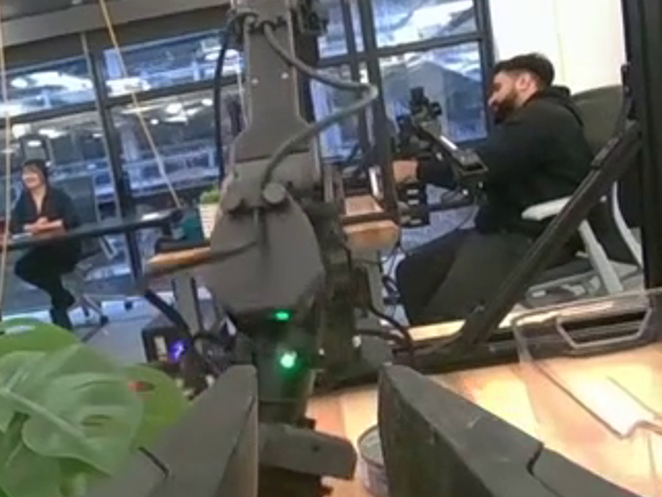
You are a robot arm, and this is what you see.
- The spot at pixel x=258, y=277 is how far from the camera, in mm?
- Maybe 357mm.
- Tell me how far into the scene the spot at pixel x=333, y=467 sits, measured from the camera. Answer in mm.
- 358mm from the camera.
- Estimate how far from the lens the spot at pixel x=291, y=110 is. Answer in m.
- The spot at pixel x=291, y=110 sits about 0.480m away.
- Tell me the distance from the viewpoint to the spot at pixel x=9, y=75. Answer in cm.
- Close to 422.3cm.
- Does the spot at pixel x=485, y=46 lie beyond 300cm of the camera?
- yes
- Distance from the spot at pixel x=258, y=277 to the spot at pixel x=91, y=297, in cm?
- Roughly 396.7cm in a straight line.
